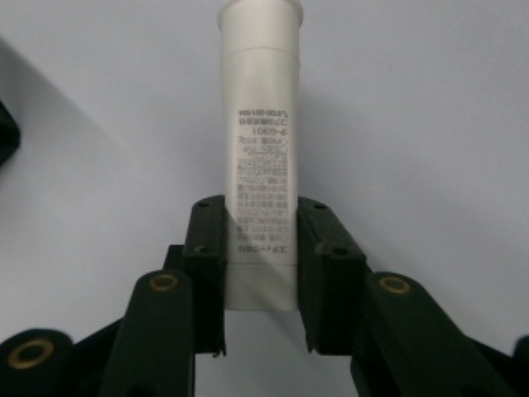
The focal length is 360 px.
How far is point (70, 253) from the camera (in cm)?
13.8
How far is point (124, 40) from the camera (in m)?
0.16
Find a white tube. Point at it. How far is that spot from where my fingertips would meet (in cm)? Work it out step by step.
Where the fingertips would meet: at (251, 219), depth ≈ 11.2 cm
White tube: at (258, 22), depth ≈ 8.8 cm
Forward = object depth - fingertip depth = 8.8 - 11.2 = -2.4 cm
Right of the fingertips ≈ 0.0 cm
Down from the fingertips ≈ -5.0 cm
Total distance = sqrt(forward^2 + right^2 + down^2) = sqrt((-2.4)^2 + 0.0^2 + (-5.0)^2) = 5.5 cm
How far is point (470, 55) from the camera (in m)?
0.16
